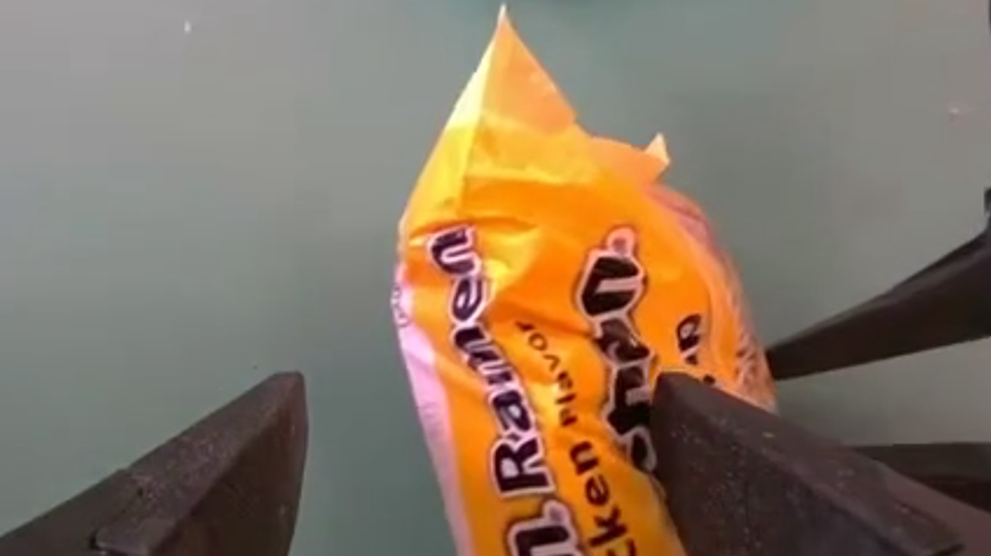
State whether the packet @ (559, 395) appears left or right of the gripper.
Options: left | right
right
